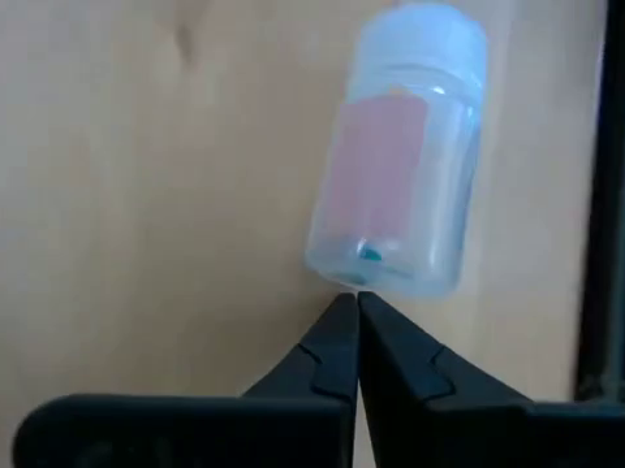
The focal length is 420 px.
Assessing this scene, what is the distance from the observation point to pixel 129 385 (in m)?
0.09

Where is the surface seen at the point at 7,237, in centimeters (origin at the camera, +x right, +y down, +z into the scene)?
(-6.4, 0.1, 8.6)

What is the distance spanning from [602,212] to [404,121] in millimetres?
101

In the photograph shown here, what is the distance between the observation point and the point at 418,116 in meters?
0.12

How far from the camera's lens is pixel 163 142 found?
102mm

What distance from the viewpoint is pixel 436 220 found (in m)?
0.12

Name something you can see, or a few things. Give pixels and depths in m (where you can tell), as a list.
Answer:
- small clear bottle [399,170]
- black frame rail [617,195]: 0.165 m

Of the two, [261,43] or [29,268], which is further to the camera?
[261,43]

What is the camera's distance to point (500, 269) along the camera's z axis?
14.3 centimetres

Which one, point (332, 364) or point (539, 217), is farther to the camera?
point (539, 217)

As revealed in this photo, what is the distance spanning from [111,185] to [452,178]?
0.09 m

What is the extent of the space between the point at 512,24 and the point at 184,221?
142 millimetres

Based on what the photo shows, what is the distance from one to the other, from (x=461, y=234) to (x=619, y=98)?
0.328ft

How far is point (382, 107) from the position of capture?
0.12 metres

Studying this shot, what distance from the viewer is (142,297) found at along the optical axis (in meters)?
0.10

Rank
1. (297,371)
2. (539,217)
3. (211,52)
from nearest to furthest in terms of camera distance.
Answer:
1. (297,371)
2. (211,52)
3. (539,217)

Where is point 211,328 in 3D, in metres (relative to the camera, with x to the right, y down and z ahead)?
(-0.025, 0.023, 0.102)

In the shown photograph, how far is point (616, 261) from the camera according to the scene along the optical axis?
16.1 cm
